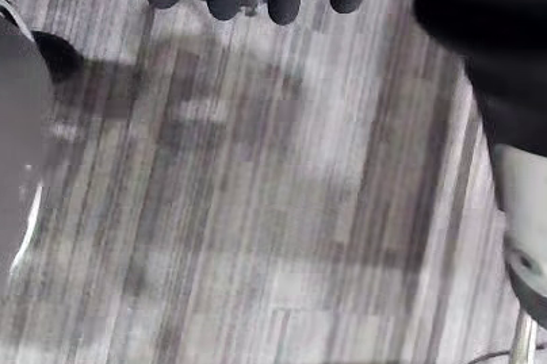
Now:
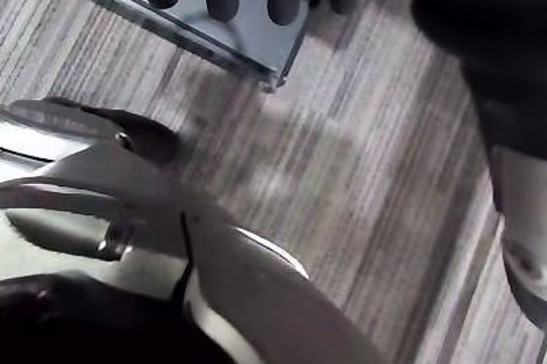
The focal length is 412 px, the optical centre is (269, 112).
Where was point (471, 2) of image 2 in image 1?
on the gripper
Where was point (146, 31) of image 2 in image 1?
out of view
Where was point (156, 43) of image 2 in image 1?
out of view
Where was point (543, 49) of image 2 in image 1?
on the gripper
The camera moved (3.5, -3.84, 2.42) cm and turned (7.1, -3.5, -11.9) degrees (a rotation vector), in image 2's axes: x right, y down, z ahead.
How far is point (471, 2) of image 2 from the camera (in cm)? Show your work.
In image 1: it moves with the camera, so can't triangulate
Depth by eye ≈ 6.9 cm
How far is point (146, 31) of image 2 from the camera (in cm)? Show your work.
In image 1: out of view, so can't triangulate
Depth by eye ≈ 57.4 cm
